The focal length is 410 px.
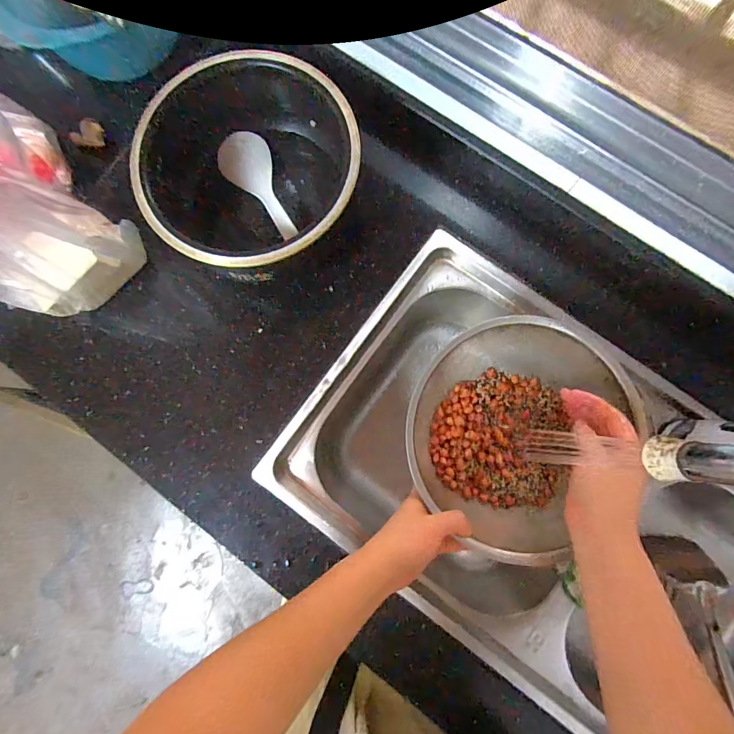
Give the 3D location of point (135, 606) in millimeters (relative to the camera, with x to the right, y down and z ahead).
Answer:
(-674, 696, 1187)

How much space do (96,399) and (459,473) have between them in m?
0.47

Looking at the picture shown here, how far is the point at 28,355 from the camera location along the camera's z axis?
1.717 ft

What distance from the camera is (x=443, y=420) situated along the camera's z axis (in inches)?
17.81

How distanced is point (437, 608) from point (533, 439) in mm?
233

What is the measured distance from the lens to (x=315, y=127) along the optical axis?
1.675ft

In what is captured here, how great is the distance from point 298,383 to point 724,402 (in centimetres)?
51.5

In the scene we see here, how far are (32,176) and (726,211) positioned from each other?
67.0 cm

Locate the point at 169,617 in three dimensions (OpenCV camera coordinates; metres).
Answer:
(-0.583, 0.740, 1.203)

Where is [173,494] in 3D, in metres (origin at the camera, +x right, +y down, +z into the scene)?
(-0.237, 0.157, 0.499)

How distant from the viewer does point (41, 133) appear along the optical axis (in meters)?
0.50

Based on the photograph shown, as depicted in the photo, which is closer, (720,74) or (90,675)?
(720,74)

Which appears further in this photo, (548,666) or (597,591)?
(548,666)

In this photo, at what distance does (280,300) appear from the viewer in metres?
0.53

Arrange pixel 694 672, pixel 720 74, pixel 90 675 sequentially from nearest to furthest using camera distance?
pixel 694 672 < pixel 720 74 < pixel 90 675

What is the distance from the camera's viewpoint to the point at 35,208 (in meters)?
0.38

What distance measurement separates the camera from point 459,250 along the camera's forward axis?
0.53m

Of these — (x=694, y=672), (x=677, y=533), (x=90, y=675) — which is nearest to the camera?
(x=694, y=672)

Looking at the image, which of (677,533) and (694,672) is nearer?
(694,672)

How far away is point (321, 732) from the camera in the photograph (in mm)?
441

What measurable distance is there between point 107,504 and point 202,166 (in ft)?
3.85

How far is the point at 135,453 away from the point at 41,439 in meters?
1.18

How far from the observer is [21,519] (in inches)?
51.36
